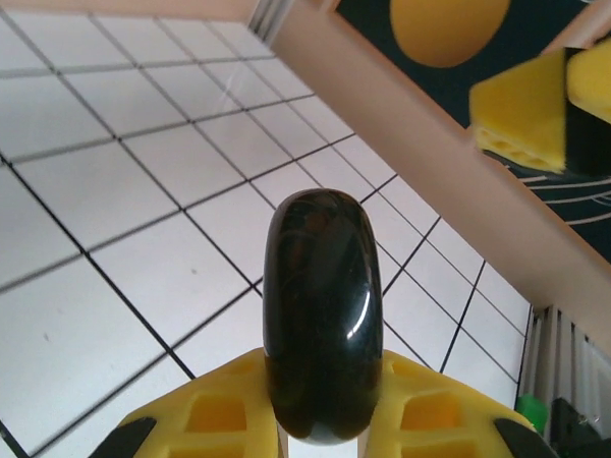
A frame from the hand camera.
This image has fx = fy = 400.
Depth-wise, which is further back, point 486,221 or point 218,260?

Point 486,221

Of point 376,135 and point 185,203, which sits deeper in the scene?

Point 376,135

Based on this photo, what's the distance between point 185,203 and point 376,135 (cm)?

Approx. 44.6 cm

